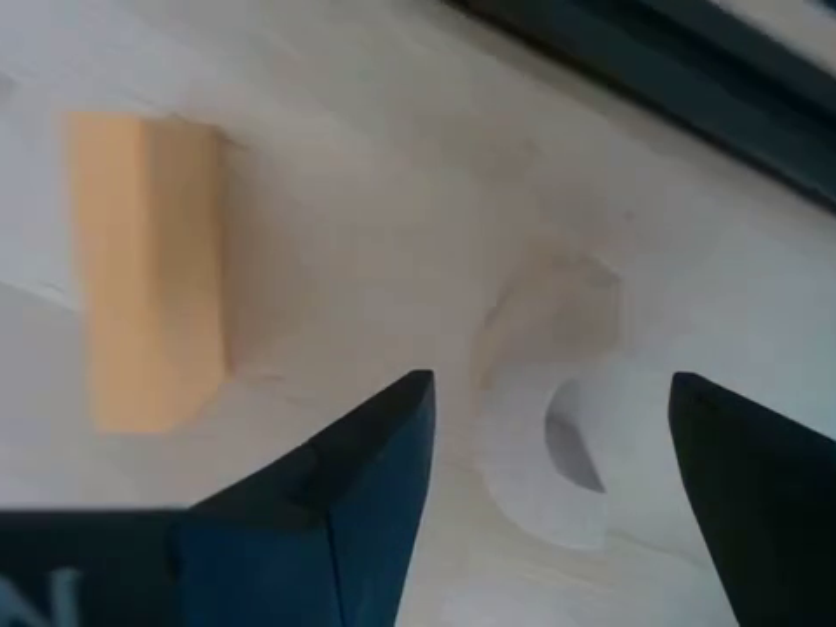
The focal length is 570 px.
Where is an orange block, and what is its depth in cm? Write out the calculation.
Location: (147, 270)
Edges: (144, 118), (150, 433)
Span in the image = sqrt((150 - 144)^2 + (433 - 118)^2) = 315 px
Real span: about 5.9 cm
Distance = focal length * real span / span in the image = 570 * 5.9 / 315 = 10.7 cm
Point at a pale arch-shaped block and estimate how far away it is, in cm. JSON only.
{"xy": [559, 434], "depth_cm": 14.8}
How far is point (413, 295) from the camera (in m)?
0.14
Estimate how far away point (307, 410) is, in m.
0.14
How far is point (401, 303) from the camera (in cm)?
13.8
